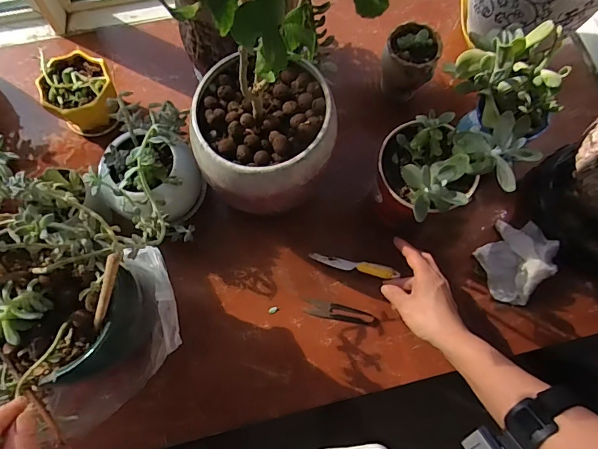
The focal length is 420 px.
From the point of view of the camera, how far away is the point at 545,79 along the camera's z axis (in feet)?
1.665

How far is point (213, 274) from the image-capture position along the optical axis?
607 mm

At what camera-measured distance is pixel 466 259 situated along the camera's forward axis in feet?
2.044

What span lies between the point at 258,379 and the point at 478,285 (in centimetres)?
34.2

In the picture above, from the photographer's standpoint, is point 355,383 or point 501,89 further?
point 355,383

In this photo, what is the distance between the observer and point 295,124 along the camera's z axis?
47.3 cm

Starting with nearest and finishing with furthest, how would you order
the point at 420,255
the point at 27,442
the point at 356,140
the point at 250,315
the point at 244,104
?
the point at 27,442
the point at 244,104
the point at 420,255
the point at 250,315
the point at 356,140

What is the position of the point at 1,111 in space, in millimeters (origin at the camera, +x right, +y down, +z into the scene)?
(-511, -193, 715)

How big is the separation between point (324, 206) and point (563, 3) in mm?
415

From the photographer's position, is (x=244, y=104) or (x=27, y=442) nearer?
(x=27, y=442)

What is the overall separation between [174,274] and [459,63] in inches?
18.40

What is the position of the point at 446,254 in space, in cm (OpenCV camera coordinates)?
(22.6, 4.7, 63.9)

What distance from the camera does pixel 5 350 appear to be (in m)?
0.357

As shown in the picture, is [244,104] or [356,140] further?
[356,140]

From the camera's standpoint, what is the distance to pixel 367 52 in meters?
0.720

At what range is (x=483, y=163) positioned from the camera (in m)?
0.470

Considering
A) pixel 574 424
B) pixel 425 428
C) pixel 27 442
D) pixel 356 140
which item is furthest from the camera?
pixel 425 428

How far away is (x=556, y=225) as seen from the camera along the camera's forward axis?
0.614 m

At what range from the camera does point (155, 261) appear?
46.4 centimetres

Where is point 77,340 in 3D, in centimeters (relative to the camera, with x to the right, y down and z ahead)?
(-19.6, 10.3, 36.5)

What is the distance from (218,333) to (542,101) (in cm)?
51.9

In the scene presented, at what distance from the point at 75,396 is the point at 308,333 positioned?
0.991 ft

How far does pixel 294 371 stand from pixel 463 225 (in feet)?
1.065
